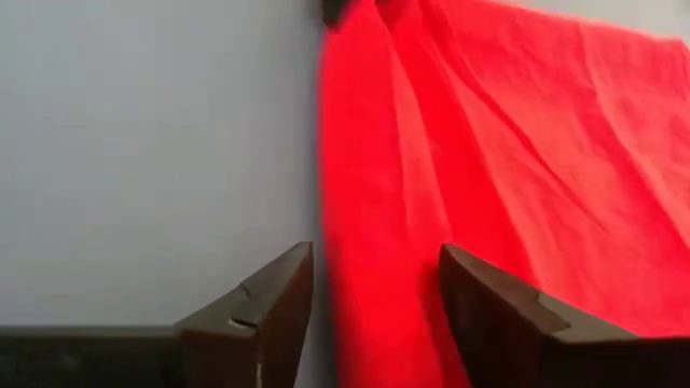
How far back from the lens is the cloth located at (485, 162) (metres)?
0.153 m
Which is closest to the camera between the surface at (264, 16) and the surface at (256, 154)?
the surface at (256, 154)
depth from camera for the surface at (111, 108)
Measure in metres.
0.132 m
